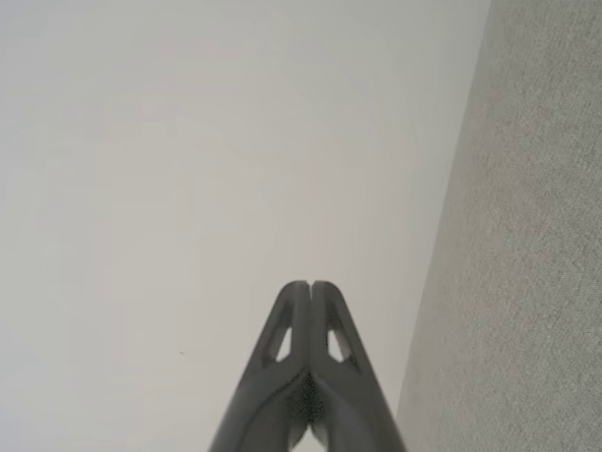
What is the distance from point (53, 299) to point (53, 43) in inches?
12.43

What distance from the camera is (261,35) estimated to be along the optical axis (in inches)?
20.24

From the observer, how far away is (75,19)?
49.3cm

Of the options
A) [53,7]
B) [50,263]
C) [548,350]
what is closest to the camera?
[548,350]

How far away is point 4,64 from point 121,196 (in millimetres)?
180

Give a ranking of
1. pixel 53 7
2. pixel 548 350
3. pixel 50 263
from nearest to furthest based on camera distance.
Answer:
pixel 548 350 < pixel 53 7 < pixel 50 263

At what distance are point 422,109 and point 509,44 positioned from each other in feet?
0.904

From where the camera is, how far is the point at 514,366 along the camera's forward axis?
10.45 inches

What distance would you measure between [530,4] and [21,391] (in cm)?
75.0

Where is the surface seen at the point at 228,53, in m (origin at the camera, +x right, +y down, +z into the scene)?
(-0.076, -0.179, 0.516)

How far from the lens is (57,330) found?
655mm

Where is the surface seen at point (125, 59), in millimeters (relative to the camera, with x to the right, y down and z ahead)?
(-181, -171, 511)

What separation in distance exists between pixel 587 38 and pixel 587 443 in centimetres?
16.6

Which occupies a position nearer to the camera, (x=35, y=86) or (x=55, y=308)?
(x=35, y=86)

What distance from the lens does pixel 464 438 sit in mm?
338

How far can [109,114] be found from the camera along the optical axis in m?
0.533

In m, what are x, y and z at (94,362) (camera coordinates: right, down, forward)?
(-0.280, 0.186, 0.682)

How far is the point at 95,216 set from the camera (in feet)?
1.927

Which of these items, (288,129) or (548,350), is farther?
(288,129)

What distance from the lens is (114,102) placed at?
0.528 metres

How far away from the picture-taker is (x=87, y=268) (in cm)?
62.0

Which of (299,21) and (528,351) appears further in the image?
(299,21)

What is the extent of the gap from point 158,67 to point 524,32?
37.5 centimetres
